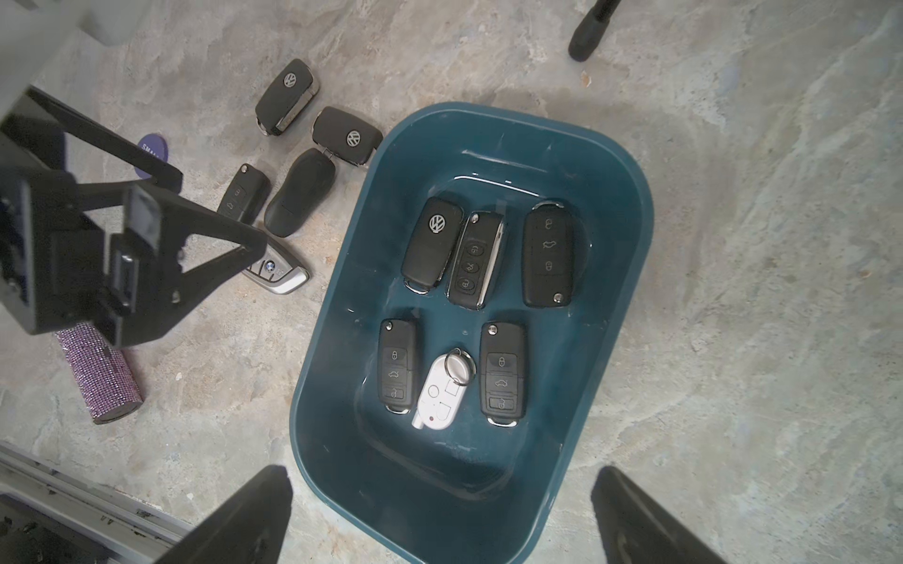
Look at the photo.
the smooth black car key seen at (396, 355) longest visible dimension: 0.069 metres
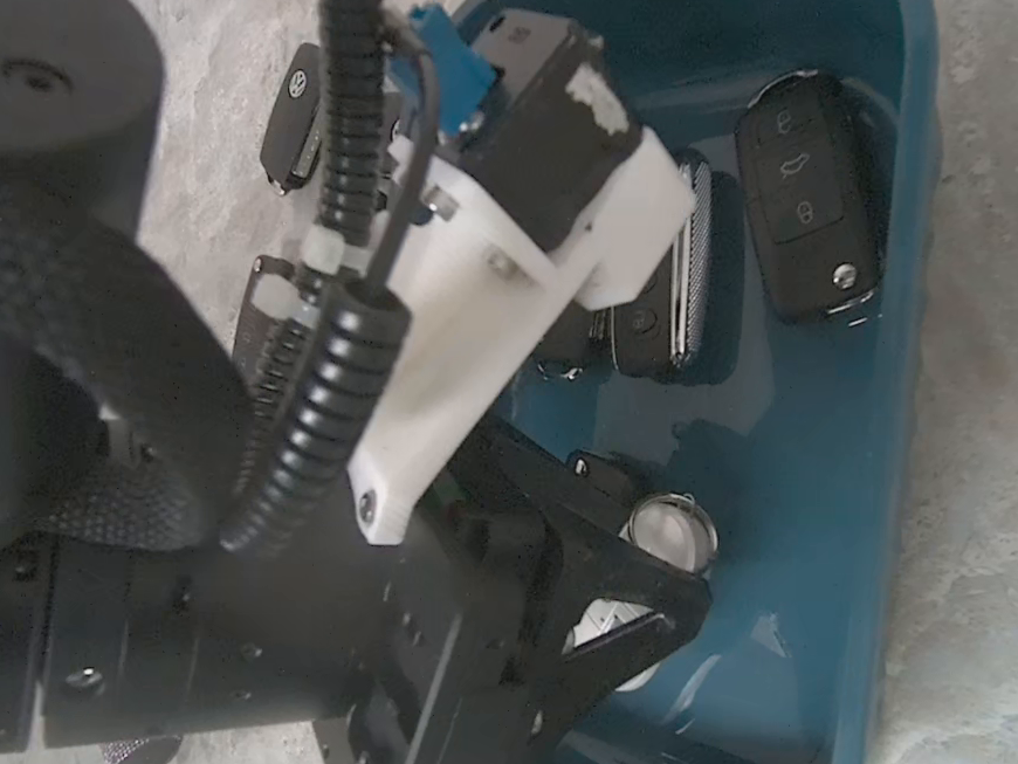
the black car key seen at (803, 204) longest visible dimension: 0.067 metres
